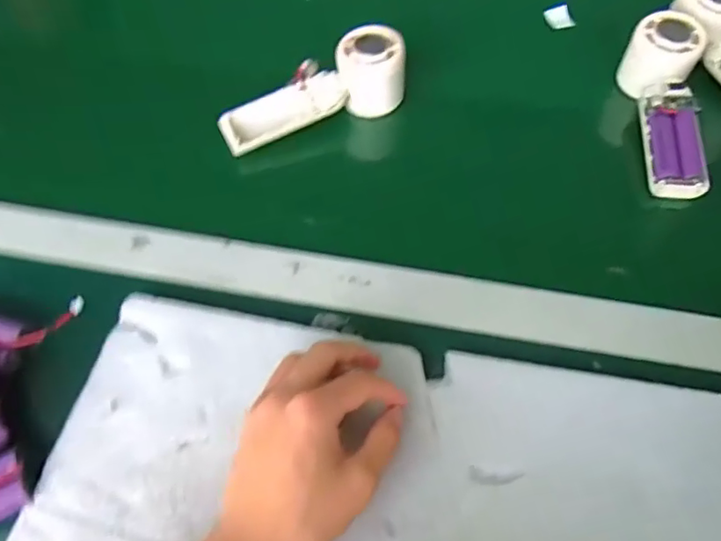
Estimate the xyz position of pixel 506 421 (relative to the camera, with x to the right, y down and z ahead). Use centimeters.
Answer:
(9.0, 9.3, 34.7)

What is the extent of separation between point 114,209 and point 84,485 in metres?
0.307

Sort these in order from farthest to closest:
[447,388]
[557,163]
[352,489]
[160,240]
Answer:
[557,163] > [160,240] > [447,388] > [352,489]

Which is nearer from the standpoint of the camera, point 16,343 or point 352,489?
point 352,489

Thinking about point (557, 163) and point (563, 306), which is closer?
point (563, 306)

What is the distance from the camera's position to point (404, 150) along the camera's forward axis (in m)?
0.674

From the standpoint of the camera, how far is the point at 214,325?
388mm

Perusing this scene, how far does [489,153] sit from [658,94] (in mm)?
213

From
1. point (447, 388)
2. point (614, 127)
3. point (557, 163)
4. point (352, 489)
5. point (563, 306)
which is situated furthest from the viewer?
point (557, 163)

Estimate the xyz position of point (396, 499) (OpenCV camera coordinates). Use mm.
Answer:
(21, 131, 324)

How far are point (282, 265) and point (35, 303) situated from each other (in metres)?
0.170

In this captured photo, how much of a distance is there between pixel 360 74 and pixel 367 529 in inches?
13.96

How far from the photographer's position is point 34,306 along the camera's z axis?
38.7cm

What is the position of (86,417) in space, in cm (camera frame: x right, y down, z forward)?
(-17.0, 9.1, 35.2)

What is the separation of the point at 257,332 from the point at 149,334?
0.237 feet

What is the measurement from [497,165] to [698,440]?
0.396 meters

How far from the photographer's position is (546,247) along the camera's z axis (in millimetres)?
643

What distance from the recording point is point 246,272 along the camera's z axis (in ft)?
1.393

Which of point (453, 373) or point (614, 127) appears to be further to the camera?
point (614, 127)

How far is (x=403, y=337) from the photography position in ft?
1.259

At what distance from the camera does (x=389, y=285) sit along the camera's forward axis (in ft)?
1.338

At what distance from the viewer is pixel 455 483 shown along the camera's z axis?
327 mm

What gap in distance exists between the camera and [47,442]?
0.349 m
